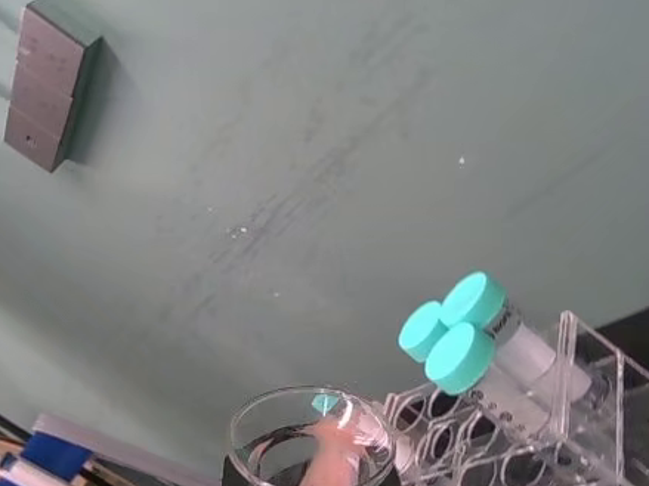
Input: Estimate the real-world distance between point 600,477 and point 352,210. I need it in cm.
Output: 52.2 cm
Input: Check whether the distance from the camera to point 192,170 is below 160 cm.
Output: yes
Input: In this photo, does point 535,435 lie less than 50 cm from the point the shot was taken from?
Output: yes
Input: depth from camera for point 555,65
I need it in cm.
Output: 58.1 cm
